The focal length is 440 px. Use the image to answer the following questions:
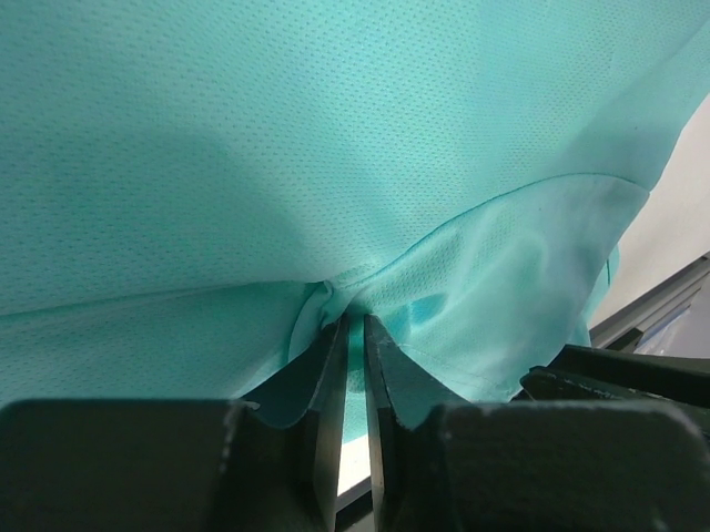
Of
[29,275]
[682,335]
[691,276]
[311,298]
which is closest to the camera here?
[29,275]

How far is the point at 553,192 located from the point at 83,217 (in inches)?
6.33

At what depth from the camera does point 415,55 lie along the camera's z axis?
4.04 inches

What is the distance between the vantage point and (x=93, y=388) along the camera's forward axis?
101mm

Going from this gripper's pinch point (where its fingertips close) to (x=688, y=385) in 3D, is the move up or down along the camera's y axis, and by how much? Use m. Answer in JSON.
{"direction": "down", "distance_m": 0.031}

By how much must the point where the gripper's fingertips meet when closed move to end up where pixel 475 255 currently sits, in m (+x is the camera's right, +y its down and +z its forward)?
(0.045, -0.024, 0.012)

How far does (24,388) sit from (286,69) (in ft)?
0.281

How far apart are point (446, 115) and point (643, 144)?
0.419 feet

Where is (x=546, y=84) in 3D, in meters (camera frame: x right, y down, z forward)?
(0.059, -0.059, 0.135)

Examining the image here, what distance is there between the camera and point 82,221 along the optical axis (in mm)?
79

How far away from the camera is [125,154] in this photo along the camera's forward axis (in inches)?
3.06

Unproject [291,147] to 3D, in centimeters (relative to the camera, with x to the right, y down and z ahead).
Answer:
(-1.5, -2.7, 9.4)

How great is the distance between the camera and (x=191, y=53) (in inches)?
2.97

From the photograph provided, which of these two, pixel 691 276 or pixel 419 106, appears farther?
pixel 691 276

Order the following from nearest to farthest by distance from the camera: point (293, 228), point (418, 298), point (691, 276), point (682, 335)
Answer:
point (293, 228) < point (418, 298) < point (691, 276) < point (682, 335)

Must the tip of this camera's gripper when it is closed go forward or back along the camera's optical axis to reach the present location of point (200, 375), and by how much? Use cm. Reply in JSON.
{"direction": "back", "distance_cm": 3.2}

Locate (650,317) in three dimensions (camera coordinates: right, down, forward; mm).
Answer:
(319, 49, 471)

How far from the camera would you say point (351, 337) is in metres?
0.144

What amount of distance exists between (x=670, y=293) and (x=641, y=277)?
15.3 cm

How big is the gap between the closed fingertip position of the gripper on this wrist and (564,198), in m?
0.105

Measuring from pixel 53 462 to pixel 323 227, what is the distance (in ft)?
0.268

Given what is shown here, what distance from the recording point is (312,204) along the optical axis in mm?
103

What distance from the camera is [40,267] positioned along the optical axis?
0.078 metres

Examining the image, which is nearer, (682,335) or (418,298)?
(418,298)

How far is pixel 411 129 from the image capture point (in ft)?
0.367

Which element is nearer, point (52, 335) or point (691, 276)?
point (52, 335)

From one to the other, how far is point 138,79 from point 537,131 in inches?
4.73
